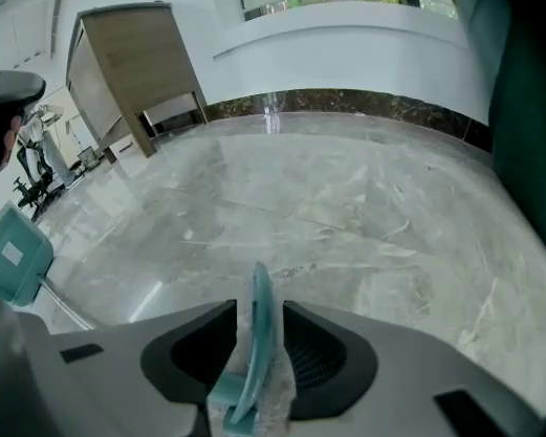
How far away does point column 230, row 283 sit from the point where this was shot, in centimetres?
14.5
the depth at point column 339, row 280, in centimetres?
13.7
Point column 306, row 92 or point column 212, row 281: which one is farther away from the camera?
point column 306, row 92
Point column 345, row 197 vs point column 372, row 271, which is nearer the lens?
point column 372, row 271
Let me know the depth of point column 370, row 136. Use centimetres.
37.4
Judging from the image, how far is point column 345, row 197 from point column 370, row 136, in centimetres?
29.7
Point column 372, row 271 to point column 339, row 280, how far, in centimetres?
3.6
